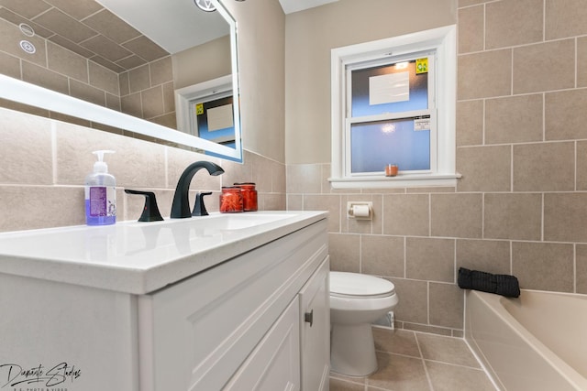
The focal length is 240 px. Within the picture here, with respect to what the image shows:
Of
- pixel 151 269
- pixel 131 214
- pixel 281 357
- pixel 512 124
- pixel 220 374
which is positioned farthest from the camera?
pixel 512 124

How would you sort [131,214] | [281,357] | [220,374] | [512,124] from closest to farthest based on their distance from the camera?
[220,374], [281,357], [131,214], [512,124]

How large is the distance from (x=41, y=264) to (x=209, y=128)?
3.01 ft

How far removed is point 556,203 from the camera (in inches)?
54.2

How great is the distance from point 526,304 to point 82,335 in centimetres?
198

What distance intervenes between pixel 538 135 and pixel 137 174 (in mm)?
2033

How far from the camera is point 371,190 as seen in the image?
66.7 inches

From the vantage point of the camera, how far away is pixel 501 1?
1.44m

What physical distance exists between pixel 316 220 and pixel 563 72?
67.0 inches

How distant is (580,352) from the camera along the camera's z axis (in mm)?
1188

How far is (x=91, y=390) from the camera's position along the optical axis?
0.24m

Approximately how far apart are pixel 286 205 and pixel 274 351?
4.72ft

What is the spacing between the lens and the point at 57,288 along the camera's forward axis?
0.84 feet

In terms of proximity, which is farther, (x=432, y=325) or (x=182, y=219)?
(x=432, y=325)

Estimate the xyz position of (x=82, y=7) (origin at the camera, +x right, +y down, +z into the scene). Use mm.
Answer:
(-562, -500, 640)

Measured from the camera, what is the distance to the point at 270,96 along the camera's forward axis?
5.45ft

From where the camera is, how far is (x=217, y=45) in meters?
1.13

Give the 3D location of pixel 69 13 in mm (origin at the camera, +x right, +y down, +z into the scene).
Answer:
(-571, -465, 613)

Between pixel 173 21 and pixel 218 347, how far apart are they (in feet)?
3.61

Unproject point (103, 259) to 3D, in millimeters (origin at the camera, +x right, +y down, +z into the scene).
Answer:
(-201, 68, 254)

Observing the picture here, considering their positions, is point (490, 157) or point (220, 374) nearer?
point (220, 374)

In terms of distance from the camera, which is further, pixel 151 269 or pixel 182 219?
pixel 182 219

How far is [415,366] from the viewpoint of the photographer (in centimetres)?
130
